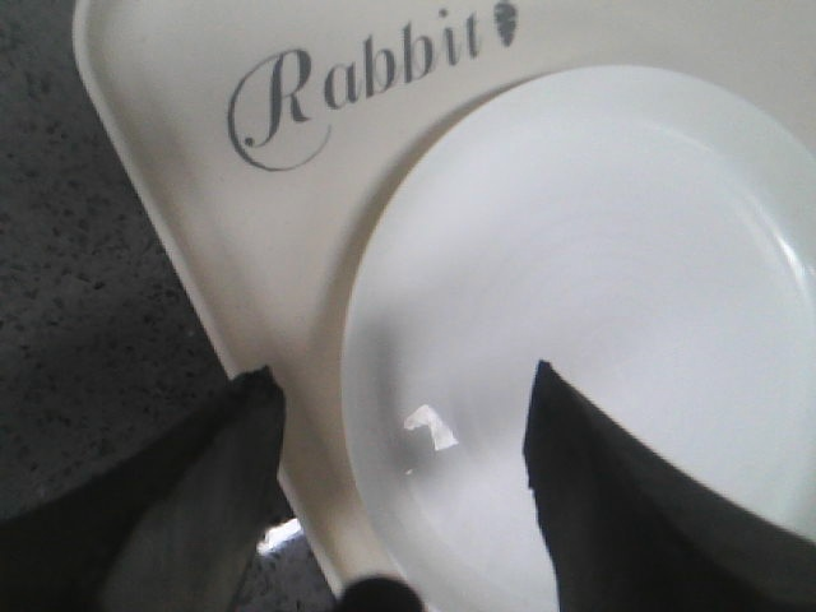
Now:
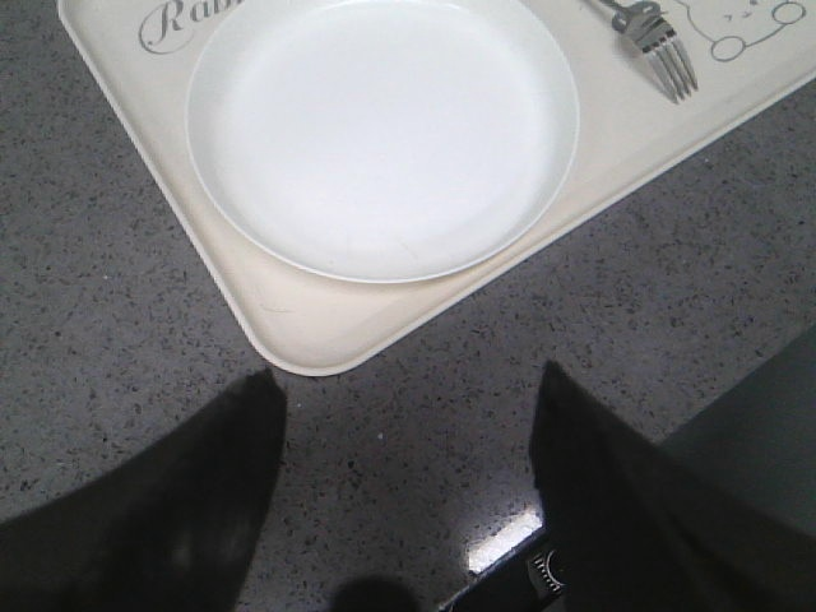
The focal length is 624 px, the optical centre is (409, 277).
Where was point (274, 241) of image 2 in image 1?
[457, 592]
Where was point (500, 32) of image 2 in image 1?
[794, 233]
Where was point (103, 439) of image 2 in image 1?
out of view
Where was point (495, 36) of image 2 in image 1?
[784, 236]
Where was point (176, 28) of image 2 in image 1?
[297, 117]
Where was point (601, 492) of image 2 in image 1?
on the gripper
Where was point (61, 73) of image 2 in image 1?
[72, 175]
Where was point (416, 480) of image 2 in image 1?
out of view
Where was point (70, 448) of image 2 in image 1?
out of view
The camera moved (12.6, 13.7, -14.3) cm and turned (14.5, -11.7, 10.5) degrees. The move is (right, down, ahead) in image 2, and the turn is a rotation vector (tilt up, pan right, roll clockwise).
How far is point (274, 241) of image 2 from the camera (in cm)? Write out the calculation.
Same point in image 1: (457, 592)
Lens distortion: small
With the camera's turn undone = (457, 592) rotated by (-14.5, 11.7, -10.5) degrees = (701, 818)
Parallax in y = 818 - 241 = 577 px
Pixels from centre = 818 - 277 = 541 px
Depth = (focal length · move down - pixels from centre · move ahead) / parallax = (624 · 13.7 - 541 · (-14.3)) / 577 = (8548.8 - (-7736.3)) / 577 = 16285.1 / 577 = 28.2 cm
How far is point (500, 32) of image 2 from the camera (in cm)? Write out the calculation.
Same point in image 1: (794, 233)
Lens distortion: small
With the camera's turn undone = (794, 233) rotated by (-14.5, 11.7, -10.5) degrees = (995, 303)
Parallax in x = 995 - 500 = 495 px
Pixels from centre = 995 - 409 = 586 px
Depth = (focal length · move right - pixels from centre · move ahead) / parallax = (624 · 12.6 - 586 · (-14.3)) / 495 = (7862.4 - (-8379.8)) / 495 = 16242.2 / 495 = 32.8 cm
